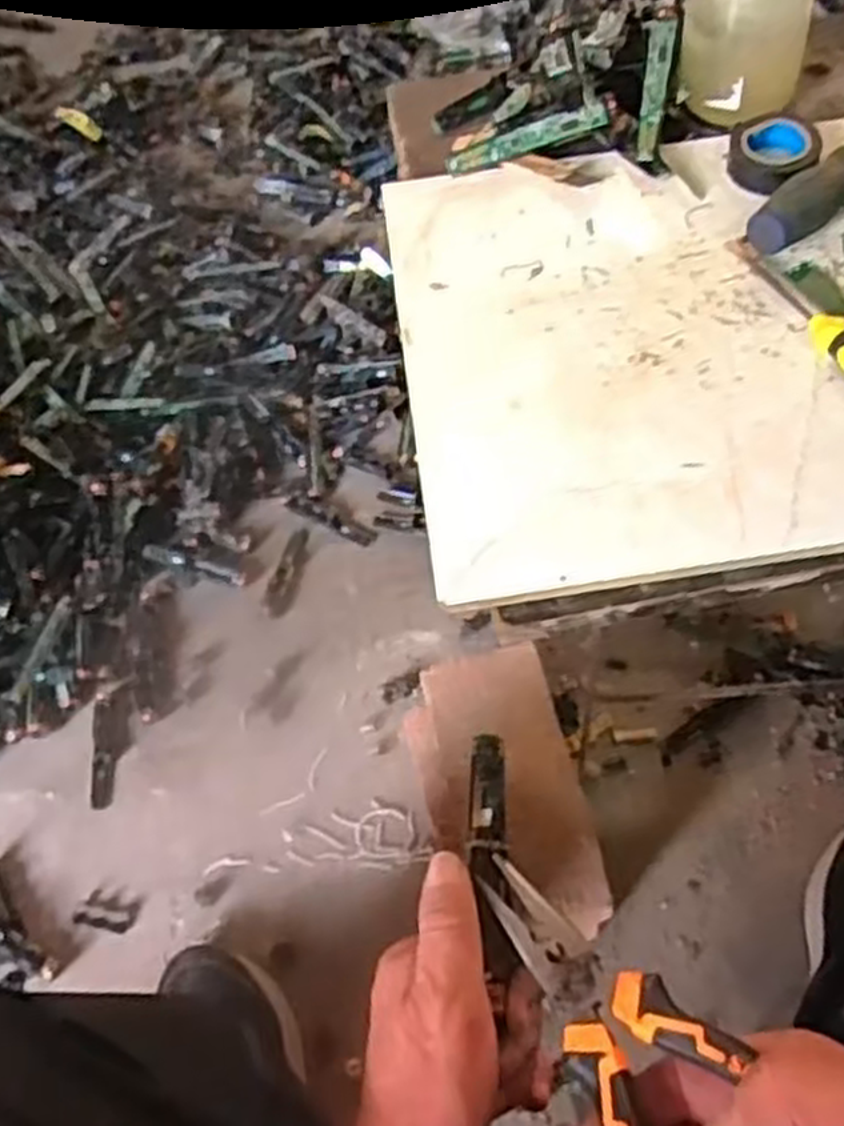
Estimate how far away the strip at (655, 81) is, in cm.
59.7
